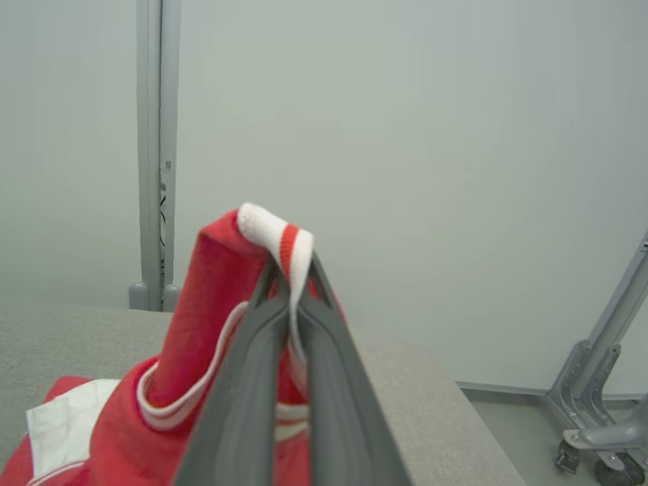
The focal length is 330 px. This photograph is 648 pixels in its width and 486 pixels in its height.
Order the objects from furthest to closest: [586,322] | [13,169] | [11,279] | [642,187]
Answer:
[586,322], [642,187], [11,279], [13,169]

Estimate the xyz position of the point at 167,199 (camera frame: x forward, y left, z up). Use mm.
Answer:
(600, 297, 83)

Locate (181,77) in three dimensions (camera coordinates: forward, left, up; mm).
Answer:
(526, 237, 276)

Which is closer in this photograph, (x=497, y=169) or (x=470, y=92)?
(x=470, y=92)

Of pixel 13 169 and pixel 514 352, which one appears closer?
pixel 13 169

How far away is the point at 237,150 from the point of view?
579mm

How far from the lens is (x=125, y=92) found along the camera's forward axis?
0.521 metres

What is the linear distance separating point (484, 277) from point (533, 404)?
0.377 m

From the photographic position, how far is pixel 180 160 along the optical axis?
1.884 feet

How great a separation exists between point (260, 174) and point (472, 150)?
39.4 cm

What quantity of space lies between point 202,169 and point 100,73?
0.222 meters

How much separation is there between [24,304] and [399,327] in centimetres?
67.2

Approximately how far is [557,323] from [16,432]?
968mm

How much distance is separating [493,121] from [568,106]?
0.140 metres

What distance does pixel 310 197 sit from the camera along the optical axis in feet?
2.055

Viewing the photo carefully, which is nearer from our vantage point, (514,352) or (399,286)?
(399,286)

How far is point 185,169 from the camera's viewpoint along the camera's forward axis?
58.1 cm

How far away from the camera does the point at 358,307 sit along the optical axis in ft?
2.393

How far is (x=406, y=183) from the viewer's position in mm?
638

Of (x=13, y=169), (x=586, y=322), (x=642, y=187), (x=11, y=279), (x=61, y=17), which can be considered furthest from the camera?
(x=586, y=322)

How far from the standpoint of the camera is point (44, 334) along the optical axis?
31.5 centimetres

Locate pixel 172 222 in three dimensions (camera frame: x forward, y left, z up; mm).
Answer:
(615, 293, 40)

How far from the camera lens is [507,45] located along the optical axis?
0.565 m
